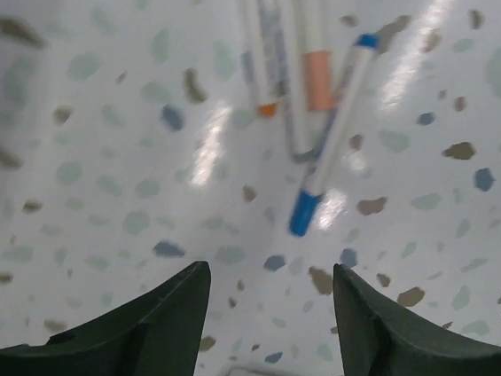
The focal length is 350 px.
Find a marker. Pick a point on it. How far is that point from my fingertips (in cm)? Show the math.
Where the fingertips would meet: at (270, 269), depth ≈ 14.8 cm
Marker: at (364, 51), depth ≈ 18.3 cm
Ahead = object depth - fingertip depth = 18.3 - 14.8 = 3.5 cm
Right of the fingertips ≈ 4.8 cm
Down from the fingertips ≈ -11.0 cm
Straight-line distance = sqrt(ahead^2 + right^2 + down^2) = sqrt(3.5^2 + 4.8^2 + (-11.0)^2) = 12.5 cm
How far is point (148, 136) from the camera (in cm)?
20.8
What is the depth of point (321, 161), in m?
0.21
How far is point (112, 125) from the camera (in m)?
0.21
